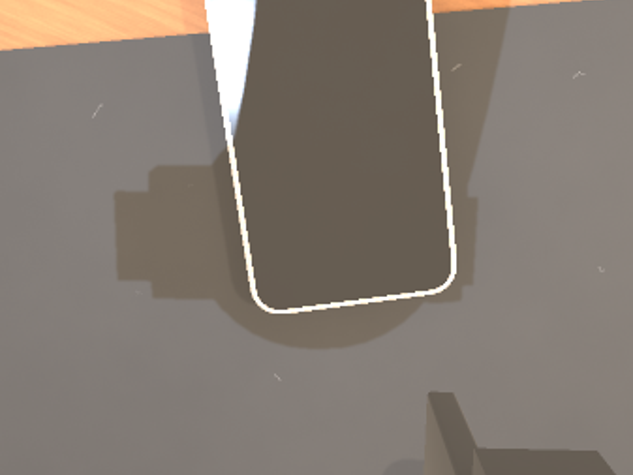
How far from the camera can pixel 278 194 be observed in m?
0.298

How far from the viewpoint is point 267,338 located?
318 mm

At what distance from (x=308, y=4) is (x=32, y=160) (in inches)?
4.36

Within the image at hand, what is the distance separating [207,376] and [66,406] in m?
0.055

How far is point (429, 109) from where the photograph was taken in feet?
0.962

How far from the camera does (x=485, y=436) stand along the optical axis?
327 millimetres

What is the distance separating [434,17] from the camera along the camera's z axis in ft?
0.968

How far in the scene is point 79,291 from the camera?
0.313m

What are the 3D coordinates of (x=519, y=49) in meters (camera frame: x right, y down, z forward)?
(0.070, -0.065, 0.298)

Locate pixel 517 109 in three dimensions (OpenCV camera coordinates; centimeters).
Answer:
(7.0, -4.5, 30.2)

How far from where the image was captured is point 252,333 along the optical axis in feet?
1.041

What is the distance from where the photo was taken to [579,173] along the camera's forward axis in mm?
307
